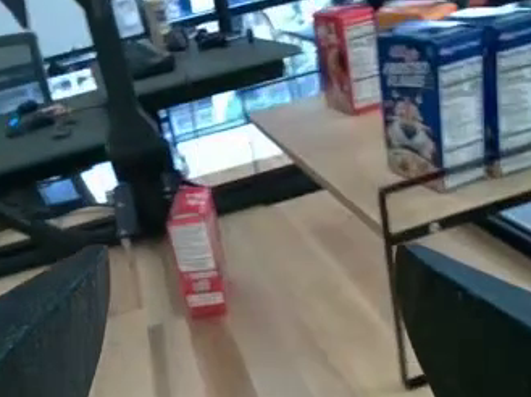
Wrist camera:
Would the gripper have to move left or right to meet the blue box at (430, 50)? It's right for the blue box at (430, 50).
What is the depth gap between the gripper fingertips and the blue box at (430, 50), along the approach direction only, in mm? Approx. 288 millimetres.
